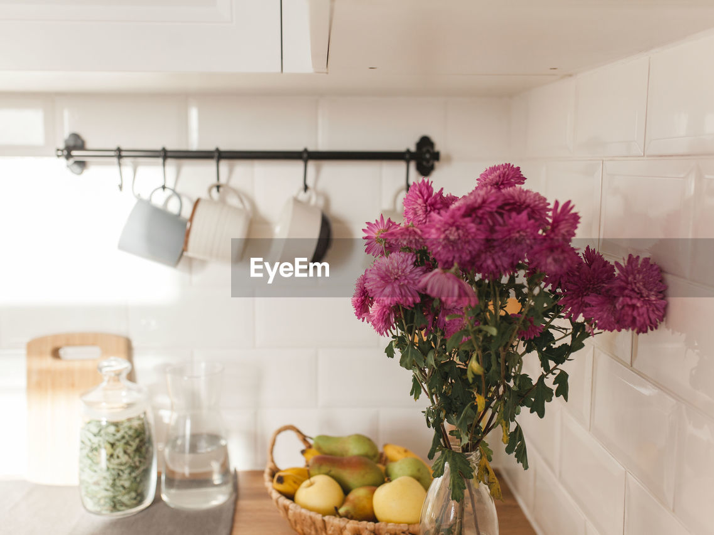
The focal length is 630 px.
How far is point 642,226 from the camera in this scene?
0.65m

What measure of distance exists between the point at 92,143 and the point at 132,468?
570 mm

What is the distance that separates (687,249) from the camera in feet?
1.86

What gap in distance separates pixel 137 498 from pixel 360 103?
784 millimetres

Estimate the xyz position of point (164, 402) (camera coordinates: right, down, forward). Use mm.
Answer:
(-364, 255, 1187)

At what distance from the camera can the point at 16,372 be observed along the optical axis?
117 centimetres

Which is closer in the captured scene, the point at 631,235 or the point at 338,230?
the point at 631,235

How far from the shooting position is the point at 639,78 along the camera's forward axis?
2.17 feet

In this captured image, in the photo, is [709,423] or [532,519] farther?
[532,519]

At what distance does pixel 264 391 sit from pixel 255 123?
0.50 m

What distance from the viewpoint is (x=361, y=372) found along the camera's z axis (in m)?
1.20

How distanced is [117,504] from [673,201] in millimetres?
938

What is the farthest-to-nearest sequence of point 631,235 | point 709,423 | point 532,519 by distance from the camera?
1. point 532,519
2. point 631,235
3. point 709,423

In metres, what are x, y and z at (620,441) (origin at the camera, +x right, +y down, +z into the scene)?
(0.29, 0.20, 0.71)

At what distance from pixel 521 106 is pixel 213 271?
623mm

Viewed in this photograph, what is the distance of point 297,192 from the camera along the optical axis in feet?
3.76

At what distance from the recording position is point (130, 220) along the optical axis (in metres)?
1.08

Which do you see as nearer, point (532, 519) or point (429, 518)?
point (429, 518)

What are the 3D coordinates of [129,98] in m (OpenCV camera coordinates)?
(-0.40, -0.30, 1.11)

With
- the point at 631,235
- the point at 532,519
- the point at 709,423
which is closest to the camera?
the point at 709,423

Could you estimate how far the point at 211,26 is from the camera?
2.62 ft

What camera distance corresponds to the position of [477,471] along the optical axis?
68cm

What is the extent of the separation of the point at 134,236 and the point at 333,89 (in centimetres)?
42
